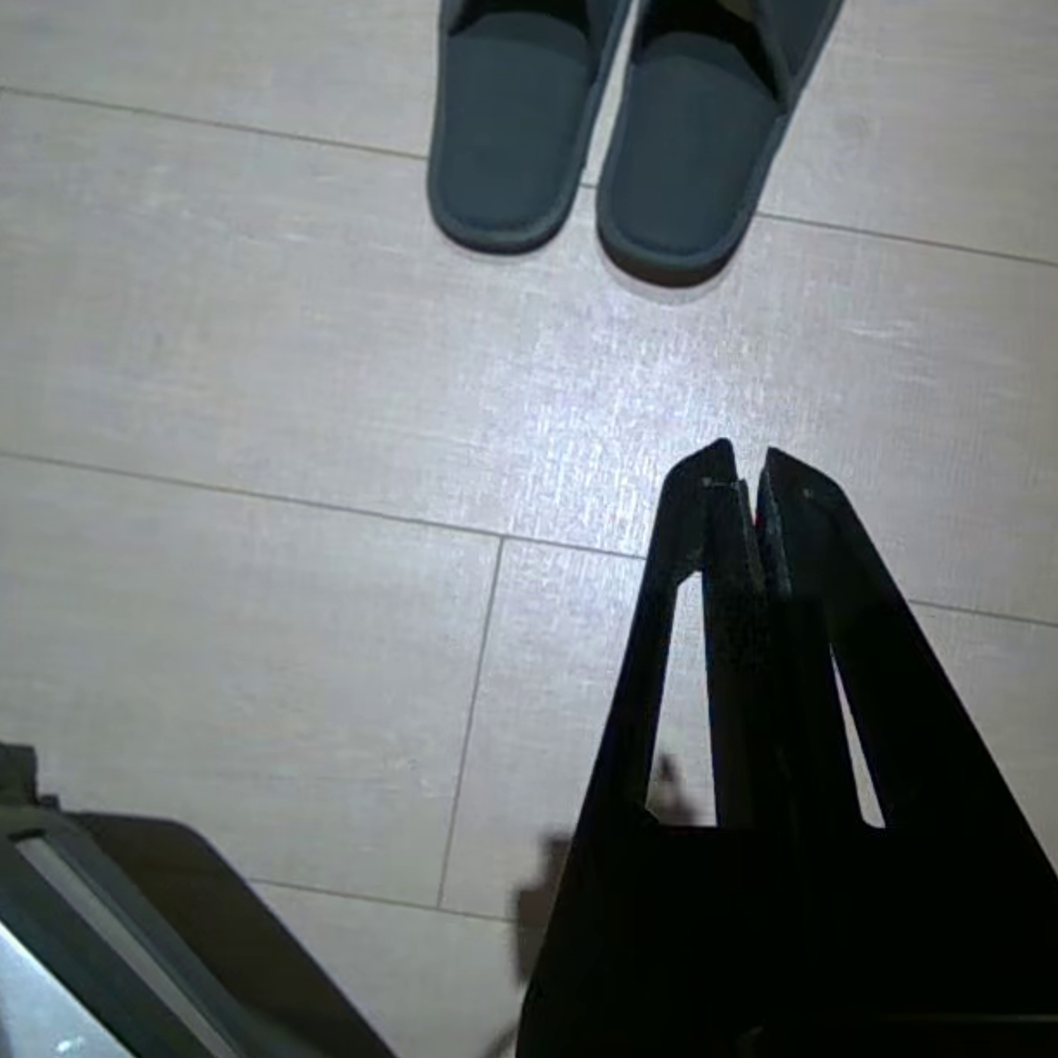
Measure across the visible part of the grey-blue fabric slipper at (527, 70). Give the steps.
Real size ≈ 9.0 cm
Endpoints: (439, 64), (605, 76)
Apparent size = sqrt((605 - 439)^2 + (76 - 64)^2) = 166 px
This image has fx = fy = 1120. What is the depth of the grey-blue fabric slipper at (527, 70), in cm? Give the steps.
Depth = focal length * real size / apparent size = 1120 * 9.0 / 166 = 60.7 cm
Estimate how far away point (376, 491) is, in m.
0.60
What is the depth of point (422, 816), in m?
0.58
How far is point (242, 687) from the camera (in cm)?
58.4
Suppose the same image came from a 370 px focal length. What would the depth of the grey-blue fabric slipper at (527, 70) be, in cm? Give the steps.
Depth = focal length * real size / apparent size = 370 * 9.0 / 166 = 20.1 cm
